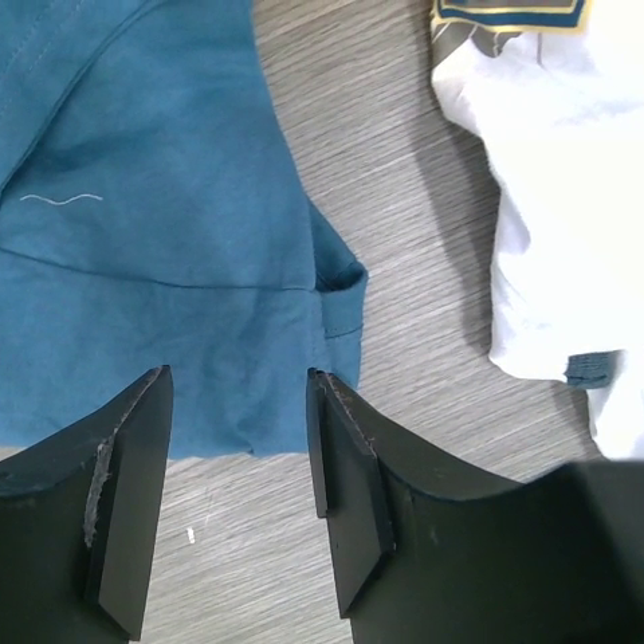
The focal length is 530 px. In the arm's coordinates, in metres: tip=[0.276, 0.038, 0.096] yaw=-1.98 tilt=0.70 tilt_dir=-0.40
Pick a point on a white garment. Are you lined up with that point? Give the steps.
White garment: at (572, 113)
Spot straight below the gripper: (243, 337)
Gap right in the picture ≈ 0.105 m
Gap up in the picture ≈ 0.082 m
Picture right, in the arm's axes = (cos(yaw), sin(yaw)) = (cos(-1.98), sin(-1.98)) = (-0.398, -0.917)
Picture up, in the arm's axes = (-sin(yaw), cos(yaw)) = (0.917, -0.398)
Move = gap right × picture right + gap up × picture up = 0.105 × (-0.398, -0.917) + 0.082 × (0.917, -0.398) = (0.033, -0.129) m
Goal = tip + move = (0.276, 0.038) + (0.033, -0.129) = (0.309, -0.091) m
Distance to move = √(0.033² + (-0.129)²) = 0.133 m
Lined up (within 0.02 m)? 0.133 ≥ 0.02, so no
